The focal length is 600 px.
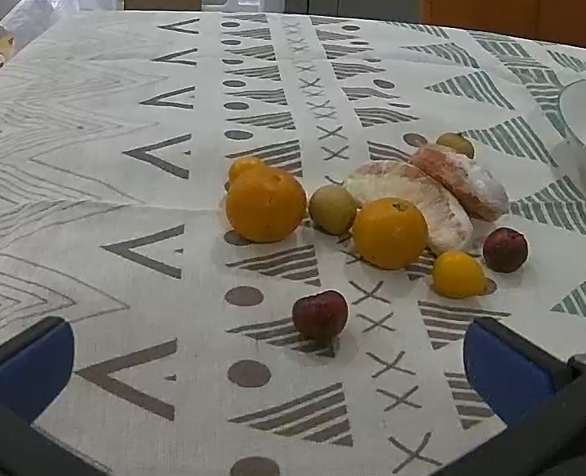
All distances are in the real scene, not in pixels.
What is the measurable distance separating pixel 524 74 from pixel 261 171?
33.2 centimetres

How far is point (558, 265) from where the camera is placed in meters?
0.313

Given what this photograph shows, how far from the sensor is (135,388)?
0.765 feet

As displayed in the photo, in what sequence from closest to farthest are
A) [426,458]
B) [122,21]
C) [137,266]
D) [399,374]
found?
[426,458], [399,374], [137,266], [122,21]

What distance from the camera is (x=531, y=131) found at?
1.412 ft

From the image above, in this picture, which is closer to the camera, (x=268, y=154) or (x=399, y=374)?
(x=399, y=374)

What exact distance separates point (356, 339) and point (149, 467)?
10.8cm

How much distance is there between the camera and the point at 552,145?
418 mm

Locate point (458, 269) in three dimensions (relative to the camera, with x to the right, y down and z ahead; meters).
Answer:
(0.081, 0.016, 0.284)

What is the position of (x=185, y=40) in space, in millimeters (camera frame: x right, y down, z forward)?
(-99, -181, 521)

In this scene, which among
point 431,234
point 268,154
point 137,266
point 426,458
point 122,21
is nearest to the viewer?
point 426,458

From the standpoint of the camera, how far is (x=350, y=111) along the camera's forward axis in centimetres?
41.8

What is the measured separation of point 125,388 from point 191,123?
0.212m

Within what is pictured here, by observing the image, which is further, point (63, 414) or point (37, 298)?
point (37, 298)

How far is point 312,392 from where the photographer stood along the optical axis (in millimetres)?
241

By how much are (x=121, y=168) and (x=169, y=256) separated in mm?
80

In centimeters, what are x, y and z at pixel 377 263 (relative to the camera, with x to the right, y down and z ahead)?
(4.3, 1.3, 29.8)

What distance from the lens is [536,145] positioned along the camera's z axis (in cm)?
41.3

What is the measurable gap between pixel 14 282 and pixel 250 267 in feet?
0.388

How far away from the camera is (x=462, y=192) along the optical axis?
328mm

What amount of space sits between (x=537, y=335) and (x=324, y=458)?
0.127 m

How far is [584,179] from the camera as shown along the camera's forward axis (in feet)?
1.265

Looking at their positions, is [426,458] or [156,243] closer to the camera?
[426,458]
